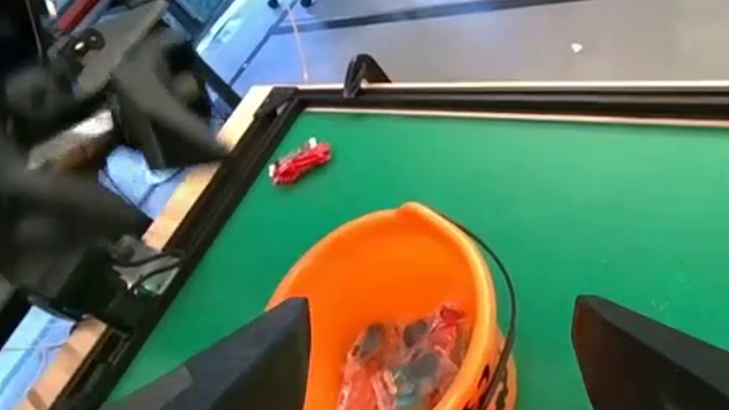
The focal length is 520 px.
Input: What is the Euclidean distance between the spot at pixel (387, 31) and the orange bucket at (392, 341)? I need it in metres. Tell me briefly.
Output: ~2.52 metres
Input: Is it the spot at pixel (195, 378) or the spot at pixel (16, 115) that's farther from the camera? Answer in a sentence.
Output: The spot at pixel (16, 115) is more distant.
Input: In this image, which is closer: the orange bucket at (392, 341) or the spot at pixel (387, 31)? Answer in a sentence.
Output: Pretty sure it's the orange bucket at (392, 341).
